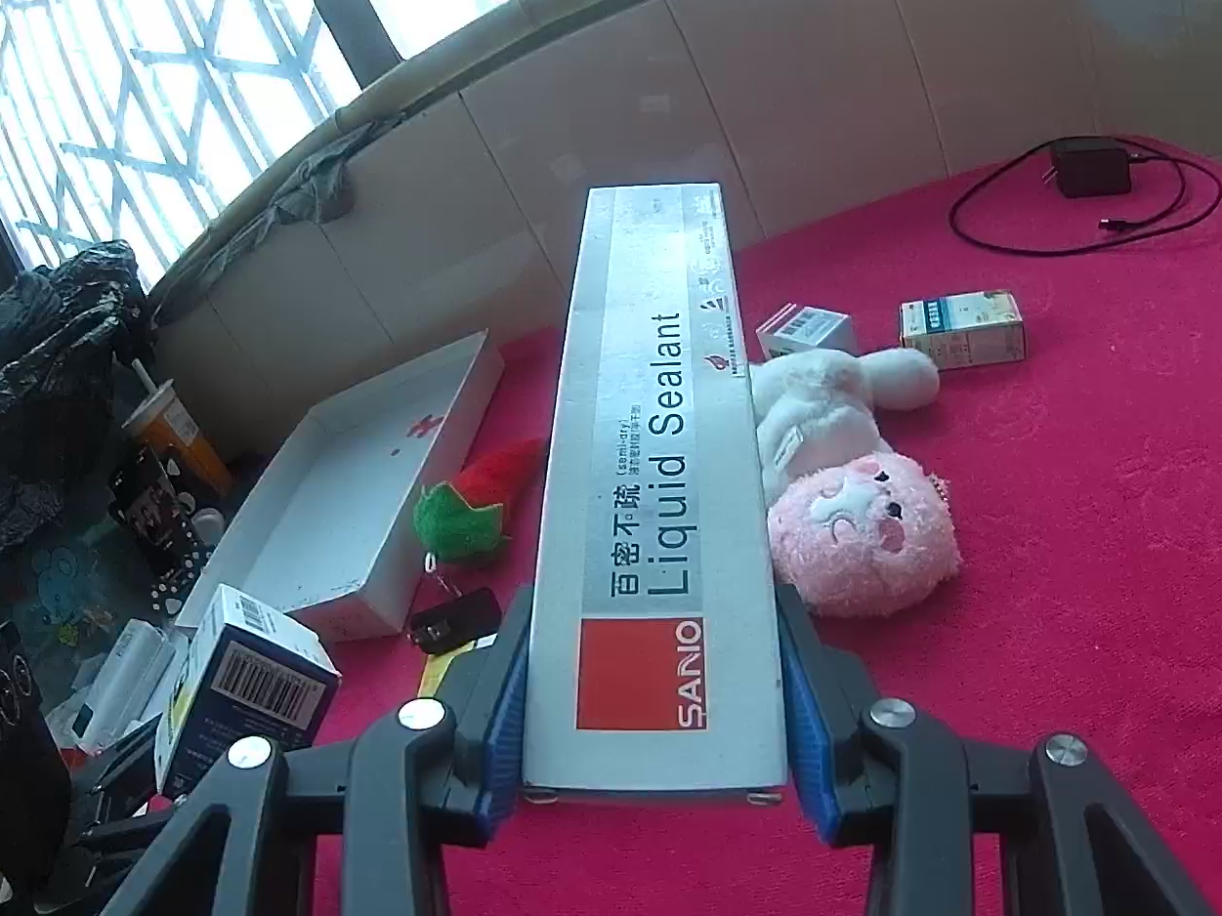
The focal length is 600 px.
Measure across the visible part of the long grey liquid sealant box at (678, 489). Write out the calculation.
True span ≈ 4.2 cm
Opposite edges: (546, 489), (761, 489)
Span in the image = 761 - 546 = 215 px
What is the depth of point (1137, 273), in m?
0.281
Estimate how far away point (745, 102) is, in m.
0.463
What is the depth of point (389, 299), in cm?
56.6
